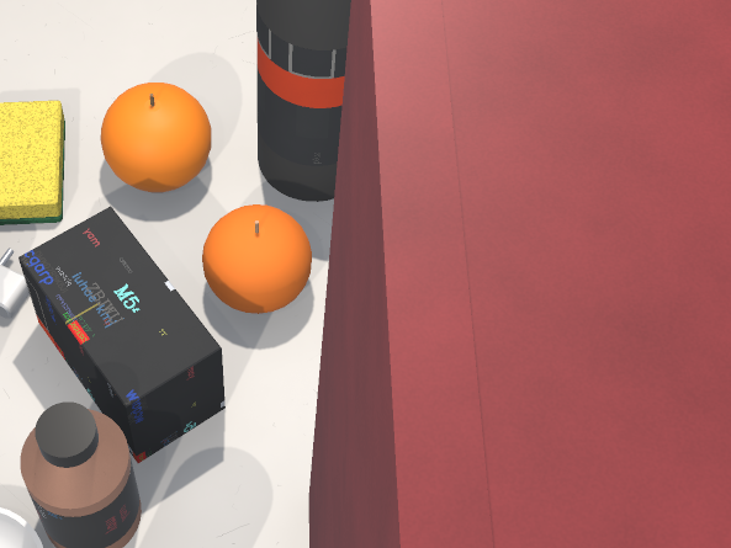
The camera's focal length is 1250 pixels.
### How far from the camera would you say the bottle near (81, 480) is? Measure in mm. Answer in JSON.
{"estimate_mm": 620}

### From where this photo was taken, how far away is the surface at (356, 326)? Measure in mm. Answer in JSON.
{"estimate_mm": 347}

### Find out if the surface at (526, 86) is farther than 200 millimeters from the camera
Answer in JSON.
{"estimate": true}

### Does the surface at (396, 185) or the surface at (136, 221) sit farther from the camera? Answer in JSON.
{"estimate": "surface at (136, 221)"}

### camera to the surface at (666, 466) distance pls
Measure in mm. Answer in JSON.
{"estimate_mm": 247}

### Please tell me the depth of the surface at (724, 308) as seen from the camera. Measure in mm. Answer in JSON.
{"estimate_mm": 267}

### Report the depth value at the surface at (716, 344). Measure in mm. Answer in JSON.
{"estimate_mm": 263}

